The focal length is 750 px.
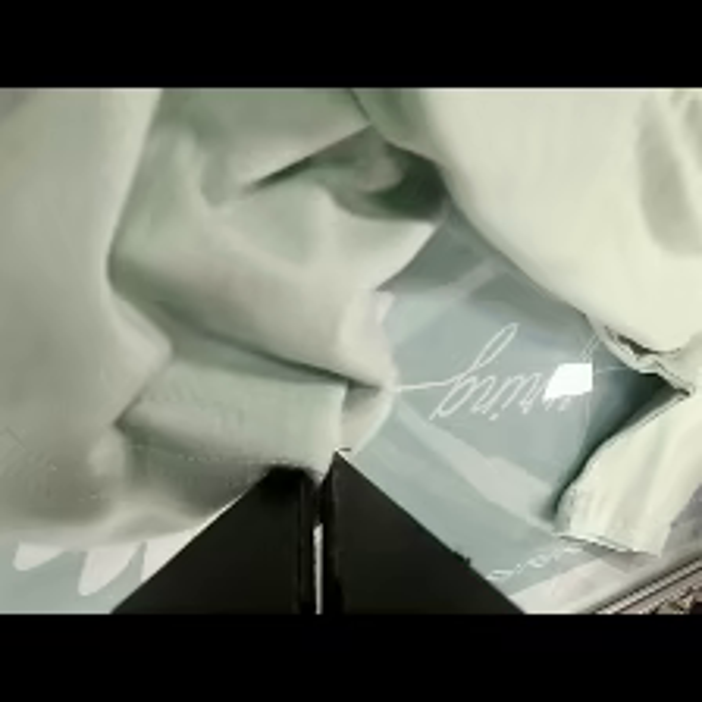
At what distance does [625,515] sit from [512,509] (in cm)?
12.3

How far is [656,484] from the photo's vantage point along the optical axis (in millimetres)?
434

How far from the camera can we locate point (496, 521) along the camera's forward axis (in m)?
0.341

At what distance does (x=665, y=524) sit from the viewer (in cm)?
48.7

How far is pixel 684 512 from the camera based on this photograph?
502mm

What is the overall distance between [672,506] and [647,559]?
0.052 metres

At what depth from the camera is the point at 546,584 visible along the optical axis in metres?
0.416

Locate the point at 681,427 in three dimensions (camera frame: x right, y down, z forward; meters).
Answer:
(0.194, 0.035, 0.412)

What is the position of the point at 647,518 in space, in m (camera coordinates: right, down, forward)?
(0.194, 0.094, 0.455)

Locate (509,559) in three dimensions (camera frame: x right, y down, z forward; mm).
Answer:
(89, 96, 369)

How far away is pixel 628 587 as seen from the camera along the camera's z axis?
510 millimetres

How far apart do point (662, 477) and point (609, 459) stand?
0.275 feet

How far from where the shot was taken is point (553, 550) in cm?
39.7

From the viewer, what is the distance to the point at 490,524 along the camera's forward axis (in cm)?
33.8

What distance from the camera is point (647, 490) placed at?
0.430m
